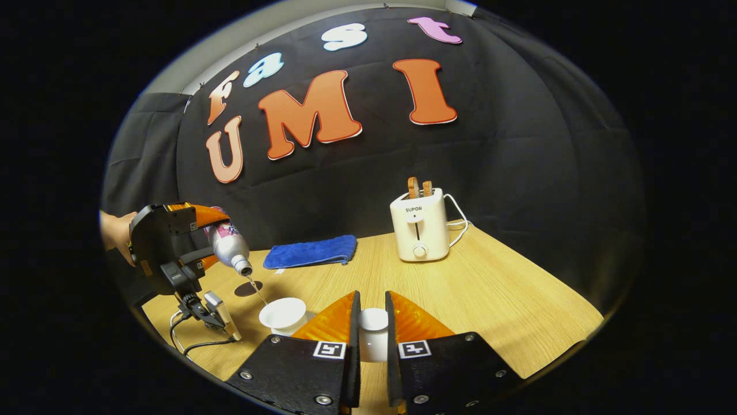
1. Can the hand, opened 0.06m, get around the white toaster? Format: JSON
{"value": false}
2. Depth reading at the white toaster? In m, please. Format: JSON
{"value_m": 0.380}
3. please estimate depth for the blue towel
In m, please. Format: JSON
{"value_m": 0.558}
